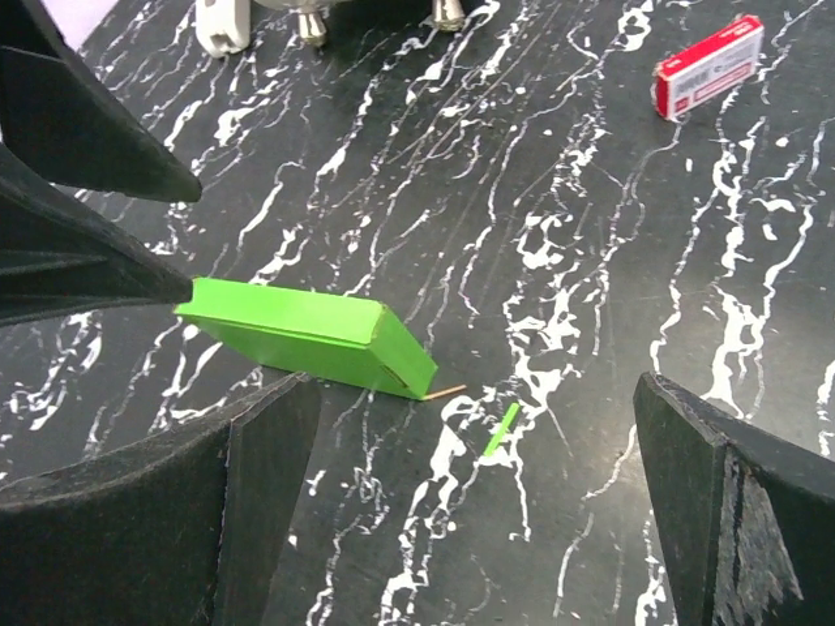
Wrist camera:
| the small red carton length estimate | 7.6cm |
| nearer the camera, the box seen at <328, 335> or the small red carton | the box |
